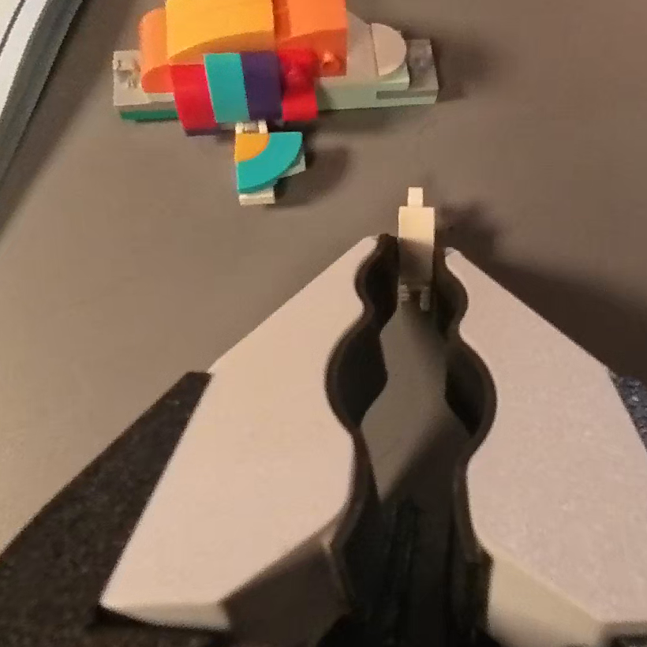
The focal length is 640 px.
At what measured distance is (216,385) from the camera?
97 mm

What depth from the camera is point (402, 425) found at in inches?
5.61

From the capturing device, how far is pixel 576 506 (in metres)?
0.072

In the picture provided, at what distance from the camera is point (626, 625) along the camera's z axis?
6.0 centimetres

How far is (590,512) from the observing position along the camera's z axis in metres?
0.071

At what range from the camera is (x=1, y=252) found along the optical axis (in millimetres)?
161

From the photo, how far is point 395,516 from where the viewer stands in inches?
5.37

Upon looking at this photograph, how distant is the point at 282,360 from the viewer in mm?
100

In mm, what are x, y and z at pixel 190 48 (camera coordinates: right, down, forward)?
(-28, -60, 145)

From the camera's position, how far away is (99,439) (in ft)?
0.478
